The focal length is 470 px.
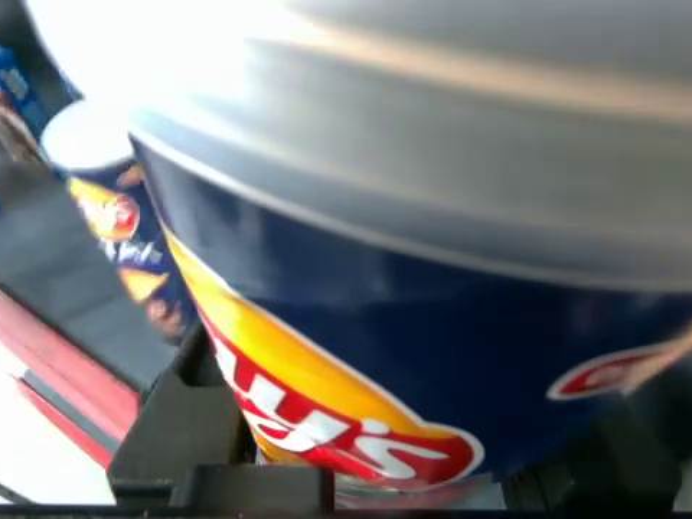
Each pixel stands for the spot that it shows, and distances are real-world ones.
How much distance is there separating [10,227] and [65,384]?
0.205m

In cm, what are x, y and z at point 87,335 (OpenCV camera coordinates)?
(-21.7, 6.3, 38.5)

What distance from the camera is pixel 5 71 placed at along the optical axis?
43.2 cm

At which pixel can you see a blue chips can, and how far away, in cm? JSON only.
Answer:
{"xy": [111, 216], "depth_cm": 26.0}

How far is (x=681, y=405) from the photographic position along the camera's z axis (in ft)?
1.136

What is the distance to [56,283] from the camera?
0.425 meters

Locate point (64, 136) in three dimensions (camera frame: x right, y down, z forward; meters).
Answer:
(-0.149, -0.065, 0.243)

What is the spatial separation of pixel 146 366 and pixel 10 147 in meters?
0.351

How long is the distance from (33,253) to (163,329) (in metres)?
0.202

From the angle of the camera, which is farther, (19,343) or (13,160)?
(13,160)

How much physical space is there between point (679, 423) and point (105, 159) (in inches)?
16.19

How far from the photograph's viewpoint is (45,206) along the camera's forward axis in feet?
1.628

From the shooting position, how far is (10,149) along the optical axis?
1.737 ft

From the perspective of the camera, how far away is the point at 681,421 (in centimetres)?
33.9

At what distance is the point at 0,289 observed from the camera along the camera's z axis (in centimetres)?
41.7

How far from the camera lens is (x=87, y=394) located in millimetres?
377
